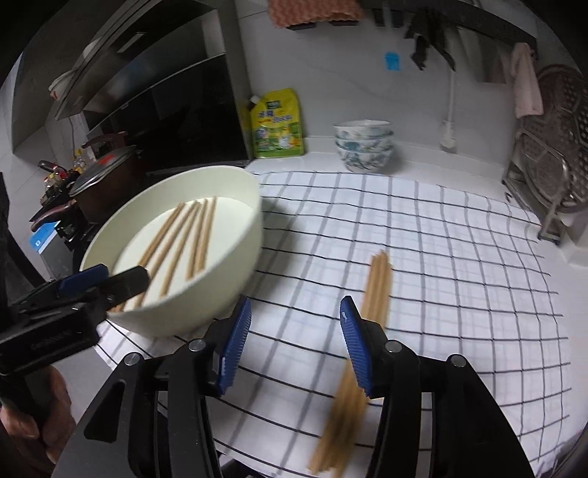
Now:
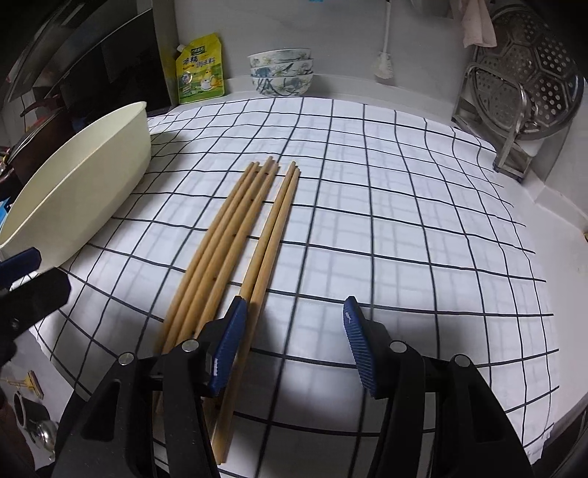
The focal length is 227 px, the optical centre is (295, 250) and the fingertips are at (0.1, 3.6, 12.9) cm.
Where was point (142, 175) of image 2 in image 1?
[260, 252]
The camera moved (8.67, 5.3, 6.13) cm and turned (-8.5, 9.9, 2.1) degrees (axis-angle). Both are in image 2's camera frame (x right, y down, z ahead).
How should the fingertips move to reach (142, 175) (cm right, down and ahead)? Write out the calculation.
Match in image 1: (260, 252)
Lens distortion: too large to triangulate
Depth ≈ 21.2 cm
Right of the camera ≈ -18.1 cm
Down from the camera ≈ -8.9 cm
From the fingertips = (right, down, depth) − fingertips = (-18.1, -8.9, 21.2) − (0.1, 3.6, 12.9) = (-18.2, -12.5, 8.3) cm
Would closing now pinch that exact spot? no
